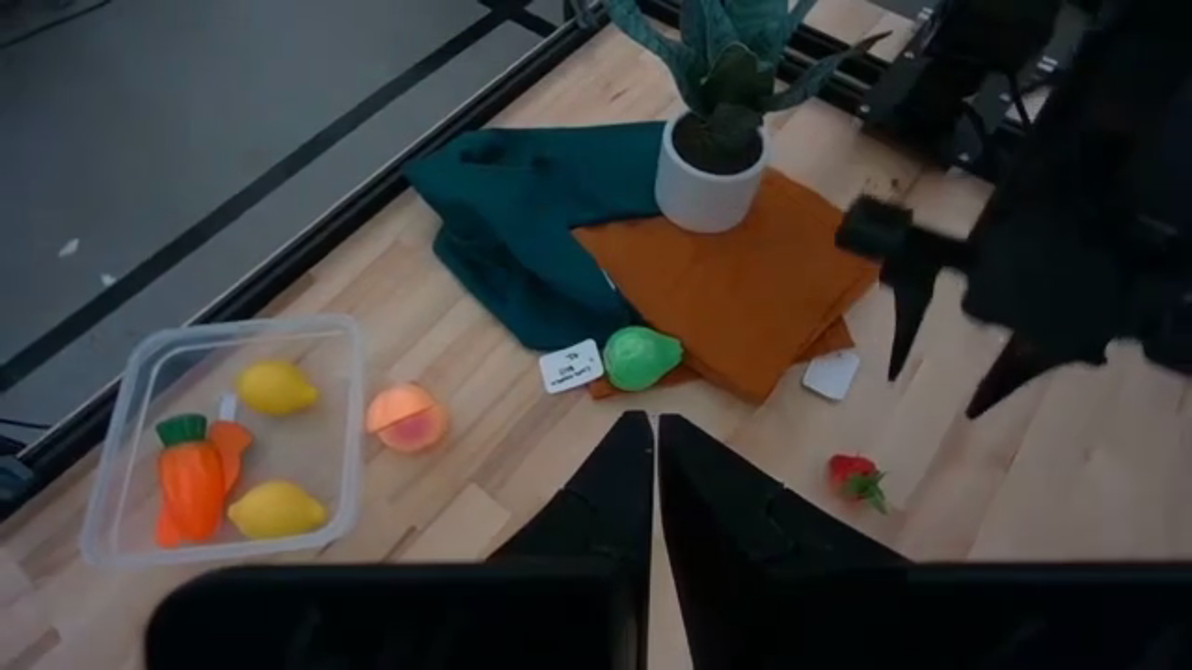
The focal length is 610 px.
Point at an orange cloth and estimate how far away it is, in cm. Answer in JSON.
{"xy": [747, 289], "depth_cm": 53.3}
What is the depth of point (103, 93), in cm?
192.7
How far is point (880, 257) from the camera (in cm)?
33.3
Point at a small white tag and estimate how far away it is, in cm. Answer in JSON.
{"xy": [829, 375], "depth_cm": 50.2}
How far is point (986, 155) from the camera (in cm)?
60.0
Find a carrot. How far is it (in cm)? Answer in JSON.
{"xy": [189, 464], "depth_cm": 42.8}
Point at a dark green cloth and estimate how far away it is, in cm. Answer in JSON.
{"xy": [514, 185], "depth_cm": 53.9}
